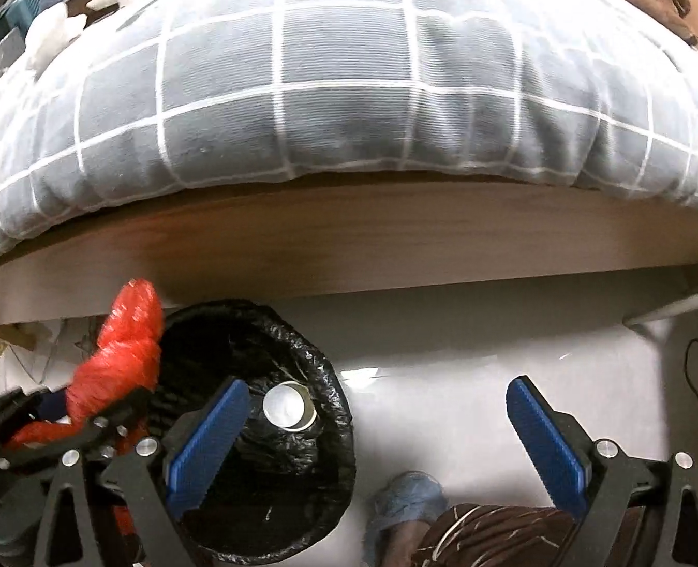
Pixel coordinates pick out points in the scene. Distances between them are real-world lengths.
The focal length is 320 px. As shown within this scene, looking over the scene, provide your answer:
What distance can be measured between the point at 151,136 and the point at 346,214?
12.0cm

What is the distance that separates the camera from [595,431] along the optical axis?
0.459 metres

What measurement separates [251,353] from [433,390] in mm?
313

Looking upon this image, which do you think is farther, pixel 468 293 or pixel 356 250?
pixel 468 293

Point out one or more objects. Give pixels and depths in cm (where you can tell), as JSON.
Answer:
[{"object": "bag", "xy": [120, 359]}, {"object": "bin", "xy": [332, 380], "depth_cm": 28.5}]

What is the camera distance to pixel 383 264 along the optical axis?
259 millimetres

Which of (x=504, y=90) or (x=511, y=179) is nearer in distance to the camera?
(x=504, y=90)

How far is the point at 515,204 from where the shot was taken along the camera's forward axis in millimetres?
181

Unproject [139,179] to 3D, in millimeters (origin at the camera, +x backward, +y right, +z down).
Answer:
(-113, -93, -46)

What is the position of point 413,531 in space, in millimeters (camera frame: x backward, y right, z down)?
(-339, 81, 347)

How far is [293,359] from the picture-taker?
0.320 metres

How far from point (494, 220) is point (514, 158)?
0.086 meters

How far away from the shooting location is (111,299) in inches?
10.91

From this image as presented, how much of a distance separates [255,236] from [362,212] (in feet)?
0.234

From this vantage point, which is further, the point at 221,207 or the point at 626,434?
the point at 626,434

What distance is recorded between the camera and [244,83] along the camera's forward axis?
0.093 metres

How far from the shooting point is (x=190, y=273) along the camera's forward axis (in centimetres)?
24.7

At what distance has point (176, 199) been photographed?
0.160 metres
